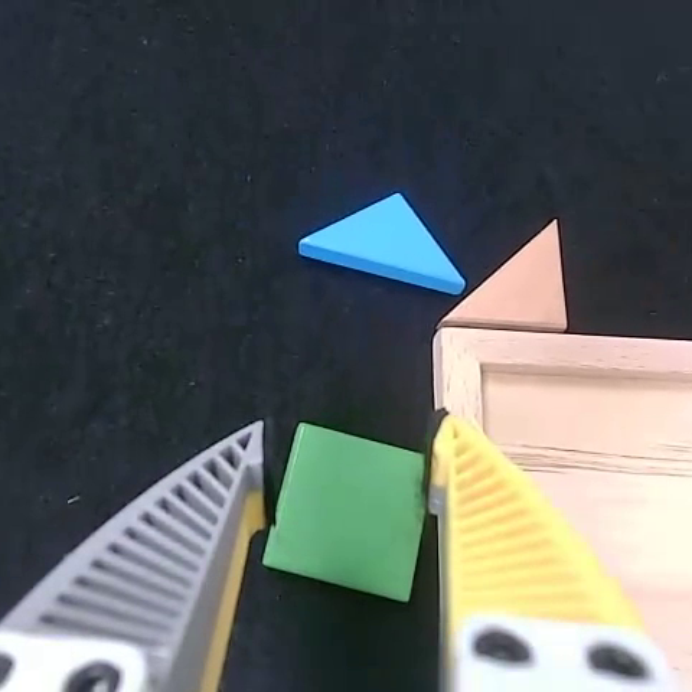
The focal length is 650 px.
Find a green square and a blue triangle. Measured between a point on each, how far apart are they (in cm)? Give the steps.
Green square: pixel (346, 508), depth ~ 15.4 cm
Blue triangle: pixel (382, 247), depth ~ 17.9 cm
Difference in the image plane ~ 6.6 cm
Depth difference = 17.9 - 15.4 = 2.5 cm
Straight-line distance = sqrt(difference in the image plane**2 + depth difference**2) = sqrt(6.6**2 + 2.5**2) = 7.1 cm
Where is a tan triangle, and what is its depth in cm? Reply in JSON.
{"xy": [518, 283], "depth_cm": 17.8}
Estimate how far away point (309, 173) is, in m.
0.192
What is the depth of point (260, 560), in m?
0.156
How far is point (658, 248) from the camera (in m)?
0.193
